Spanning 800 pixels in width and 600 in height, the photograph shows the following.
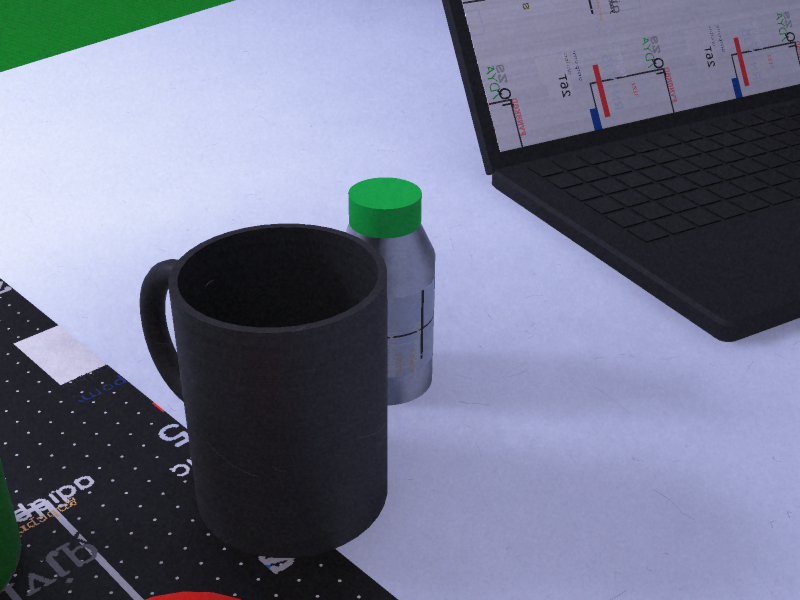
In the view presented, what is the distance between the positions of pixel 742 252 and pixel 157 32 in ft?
1.91

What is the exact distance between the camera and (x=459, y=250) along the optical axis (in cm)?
56.4

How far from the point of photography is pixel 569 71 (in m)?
0.66

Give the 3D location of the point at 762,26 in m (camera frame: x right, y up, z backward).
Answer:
(0.260, 0.196, -0.727)

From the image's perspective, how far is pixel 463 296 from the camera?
52.2cm

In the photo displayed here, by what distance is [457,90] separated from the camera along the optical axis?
2.567ft

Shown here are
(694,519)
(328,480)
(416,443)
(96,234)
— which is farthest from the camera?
(96,234)

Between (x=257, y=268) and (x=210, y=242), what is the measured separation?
2.4 centimetres

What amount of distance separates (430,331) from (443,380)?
0.104 ft

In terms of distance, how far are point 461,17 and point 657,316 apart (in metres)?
0.23

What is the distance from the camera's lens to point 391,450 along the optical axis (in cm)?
41.8

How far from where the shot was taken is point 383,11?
38.04 inches

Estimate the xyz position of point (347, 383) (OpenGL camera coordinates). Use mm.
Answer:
(-17, -28, -335)

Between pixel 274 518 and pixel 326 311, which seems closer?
pixel 274 518

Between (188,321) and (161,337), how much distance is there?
8.1 cm

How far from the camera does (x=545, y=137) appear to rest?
64.4 cm

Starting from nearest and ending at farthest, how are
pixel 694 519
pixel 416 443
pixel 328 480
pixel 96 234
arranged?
pixel 328 480
pixel 694 519
pixel 416 443
pixel 96 234

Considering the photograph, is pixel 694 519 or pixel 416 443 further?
pixel 416 443

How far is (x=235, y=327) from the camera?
317 mm

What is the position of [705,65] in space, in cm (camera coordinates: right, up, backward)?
(21.2, 16.2, -70.3)

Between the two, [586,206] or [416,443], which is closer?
[416,443]

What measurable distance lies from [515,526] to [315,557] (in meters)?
0.08

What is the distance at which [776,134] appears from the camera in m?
0.68
